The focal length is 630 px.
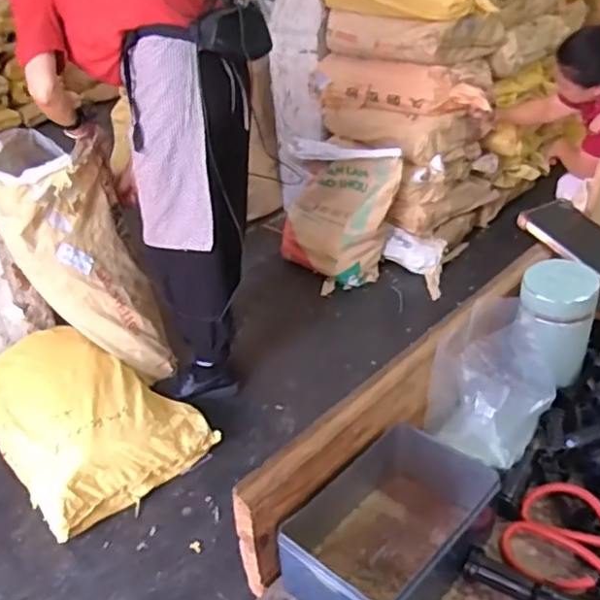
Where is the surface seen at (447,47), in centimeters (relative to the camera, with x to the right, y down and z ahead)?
(48.3, -83.2, 212.1)

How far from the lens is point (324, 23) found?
7.801 ft

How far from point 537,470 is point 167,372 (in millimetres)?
1494

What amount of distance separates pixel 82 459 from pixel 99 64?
3.012 feet

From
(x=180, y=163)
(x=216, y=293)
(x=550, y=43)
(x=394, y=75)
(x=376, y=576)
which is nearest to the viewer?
(x=376, y=576)

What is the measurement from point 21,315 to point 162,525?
76.4cm

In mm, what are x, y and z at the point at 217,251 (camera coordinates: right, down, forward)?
(-204, -119, 1567)

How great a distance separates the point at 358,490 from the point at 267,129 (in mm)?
2383

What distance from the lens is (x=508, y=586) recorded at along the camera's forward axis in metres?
0.433

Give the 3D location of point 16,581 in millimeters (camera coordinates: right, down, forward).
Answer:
(-613, 609, 1336)

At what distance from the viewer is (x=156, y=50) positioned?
4.367 feet

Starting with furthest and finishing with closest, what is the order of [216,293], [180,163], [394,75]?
1. [394,75]
2. [216,293]
3. [180,163]

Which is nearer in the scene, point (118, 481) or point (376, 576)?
point (376, 576)

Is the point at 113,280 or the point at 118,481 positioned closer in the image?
the point at 118,481

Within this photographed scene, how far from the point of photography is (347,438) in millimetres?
481

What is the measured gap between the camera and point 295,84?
2560mm

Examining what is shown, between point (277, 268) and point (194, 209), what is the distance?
1.027 meters

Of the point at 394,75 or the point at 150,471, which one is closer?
the point at 150,471

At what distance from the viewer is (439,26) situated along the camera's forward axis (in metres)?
2.076

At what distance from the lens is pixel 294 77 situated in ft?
8.382

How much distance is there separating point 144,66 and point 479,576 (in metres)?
1.233

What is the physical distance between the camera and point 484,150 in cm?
252.1

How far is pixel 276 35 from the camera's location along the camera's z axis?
102.36 inches
